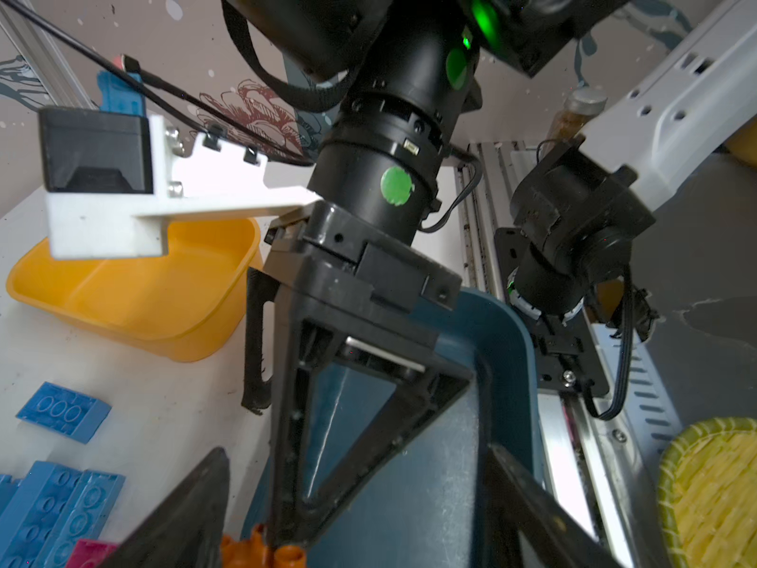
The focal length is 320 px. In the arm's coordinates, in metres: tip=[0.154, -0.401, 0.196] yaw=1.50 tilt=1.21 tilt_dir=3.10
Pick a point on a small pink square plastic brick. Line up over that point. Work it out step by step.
Small pink square plastic brick: pixel (89, 549)
Going straight down, the gripper lands at: (355, 475)
Offset right in the image ≈ -0.194 m
Offset up in the image ≈ -0.004 m
Image right, in the arm's axes = (cos(yaw), sin(yaw)) = (cos(1.50), sin(1.50)) = (0.071, 0.997)
Image up, in the arm's axes = (-sin(yaw), cos(yaw)) = (-0.997, 0.071)
Move = offset right × image right + offset up × image up = -0.194 × (0.071, 0.997) + (-0.004) × (-0.997, 0.071) = (-0.010, -0.194) m
Target = tip + move = (0.154, -0.401) + (-0.010, -0.194) = (0.144, -0.595) m
Distance to move = √((-0.010)² + (-0.194)²) = 0.194 m
Lined up before moving (within 0.02 m)? 0.194 ≥ 0.02, so no
